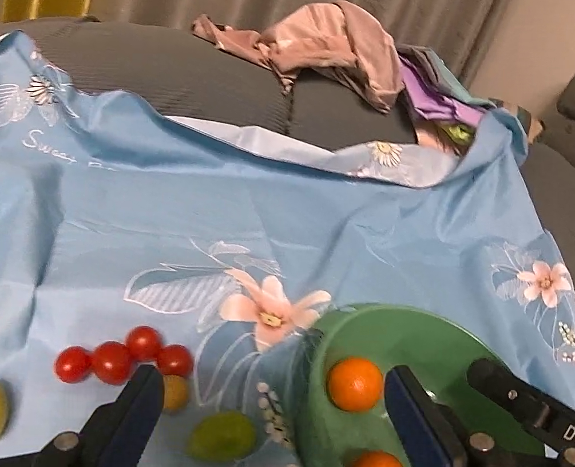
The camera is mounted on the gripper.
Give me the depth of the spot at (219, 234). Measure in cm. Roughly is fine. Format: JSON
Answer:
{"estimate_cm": 40}
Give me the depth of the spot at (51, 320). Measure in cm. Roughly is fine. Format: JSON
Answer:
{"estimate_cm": 22}
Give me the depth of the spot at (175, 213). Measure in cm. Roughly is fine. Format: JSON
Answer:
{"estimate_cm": 41}
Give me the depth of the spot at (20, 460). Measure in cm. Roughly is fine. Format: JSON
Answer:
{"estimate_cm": 5}
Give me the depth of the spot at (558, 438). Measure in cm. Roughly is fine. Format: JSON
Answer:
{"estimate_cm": 10}
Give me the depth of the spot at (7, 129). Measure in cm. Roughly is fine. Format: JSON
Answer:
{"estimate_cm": 36}
